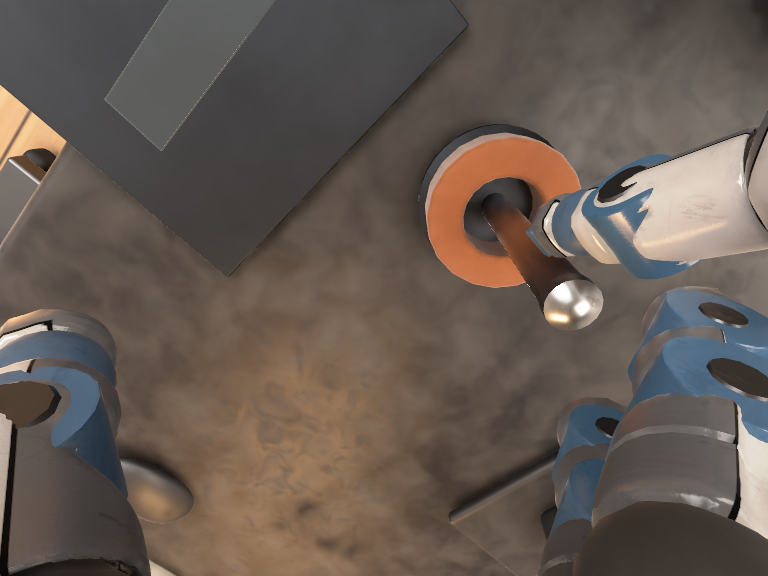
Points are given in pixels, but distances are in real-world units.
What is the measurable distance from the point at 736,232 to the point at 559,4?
0.237 meters

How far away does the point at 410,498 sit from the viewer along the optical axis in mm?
458

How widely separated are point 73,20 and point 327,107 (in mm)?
174

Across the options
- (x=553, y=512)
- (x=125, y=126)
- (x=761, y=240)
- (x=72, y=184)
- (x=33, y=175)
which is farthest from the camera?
(x=33, y=175)

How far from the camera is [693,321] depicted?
0.272ft

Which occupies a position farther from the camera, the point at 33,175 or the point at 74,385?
the point at 33,175

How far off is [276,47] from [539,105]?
0.183 m

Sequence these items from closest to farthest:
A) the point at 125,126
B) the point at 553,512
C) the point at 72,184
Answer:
the point at 125,126, the point at 72,184, the point at 553,512

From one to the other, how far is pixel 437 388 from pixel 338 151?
0.762ft

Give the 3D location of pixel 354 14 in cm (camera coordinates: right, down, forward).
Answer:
(-1.9, -17.4, 26.2)

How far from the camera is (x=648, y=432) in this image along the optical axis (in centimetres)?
6.0

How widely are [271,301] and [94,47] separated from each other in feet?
0.710

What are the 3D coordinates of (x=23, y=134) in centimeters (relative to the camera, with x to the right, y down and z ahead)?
(-91.3, -38.9, 104.1)

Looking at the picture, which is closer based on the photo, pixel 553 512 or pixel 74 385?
pixel 74 385

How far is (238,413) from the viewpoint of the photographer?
0.419 metres

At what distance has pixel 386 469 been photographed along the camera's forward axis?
1.448ft

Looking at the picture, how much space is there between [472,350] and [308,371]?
15.5 centimetres

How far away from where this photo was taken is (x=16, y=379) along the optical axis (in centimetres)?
7.4

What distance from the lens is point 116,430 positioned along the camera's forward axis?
0.086 metres

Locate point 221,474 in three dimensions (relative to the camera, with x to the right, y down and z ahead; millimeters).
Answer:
(-181, 208, 458)

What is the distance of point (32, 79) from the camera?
0.947 ft

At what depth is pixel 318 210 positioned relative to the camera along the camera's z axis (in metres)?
0.325
